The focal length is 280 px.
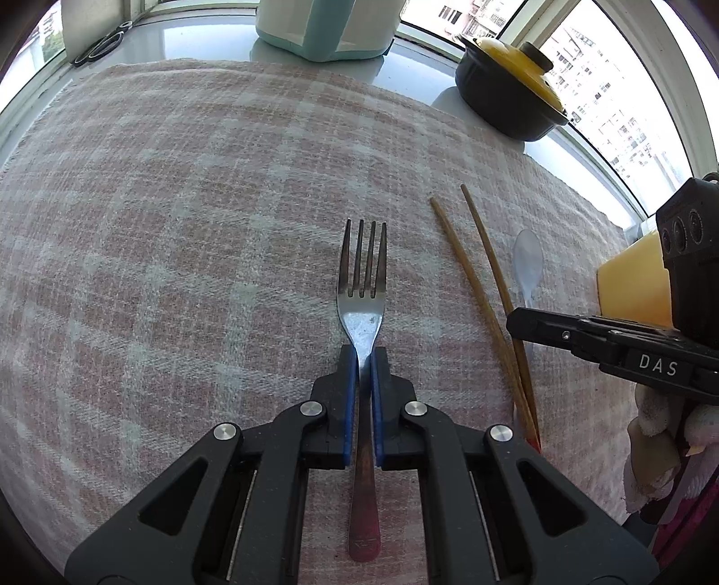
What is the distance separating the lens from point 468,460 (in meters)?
0.064

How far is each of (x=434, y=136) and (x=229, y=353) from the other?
22.6 centimetres

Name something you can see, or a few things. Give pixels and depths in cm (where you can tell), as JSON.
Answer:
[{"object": "teal-and-white container", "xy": [328, 27]}, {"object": "wooden chopsticks", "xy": [485, 292], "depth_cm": 16.9}, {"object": "pink checked cloth", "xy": [179, 225], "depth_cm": 12.1}, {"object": "yellow lid", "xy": [517, 63]}, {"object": "metal fork", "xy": [362, 318], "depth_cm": 13.5}]

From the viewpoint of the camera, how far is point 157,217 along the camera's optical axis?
118 millimetres

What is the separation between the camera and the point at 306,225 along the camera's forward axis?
14.5cm

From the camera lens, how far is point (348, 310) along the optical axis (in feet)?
0.443

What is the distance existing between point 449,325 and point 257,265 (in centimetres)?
10.9

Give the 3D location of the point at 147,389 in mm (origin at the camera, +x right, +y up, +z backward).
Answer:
(-97, -48, -91)

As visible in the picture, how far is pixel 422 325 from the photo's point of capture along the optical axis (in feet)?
0.479

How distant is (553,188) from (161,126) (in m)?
0.410

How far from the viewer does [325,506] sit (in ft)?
0.321

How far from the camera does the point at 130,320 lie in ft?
0.322

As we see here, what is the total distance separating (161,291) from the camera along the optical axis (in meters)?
0.108

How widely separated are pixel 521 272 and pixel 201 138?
0.819 feet

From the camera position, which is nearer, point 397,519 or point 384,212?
point 397,519

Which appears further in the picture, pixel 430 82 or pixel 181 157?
pixel 430 82

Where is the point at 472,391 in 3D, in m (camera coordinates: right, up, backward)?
(0.064, -0.061, -0.142)

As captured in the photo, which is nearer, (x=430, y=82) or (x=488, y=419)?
(x=488, y=419)
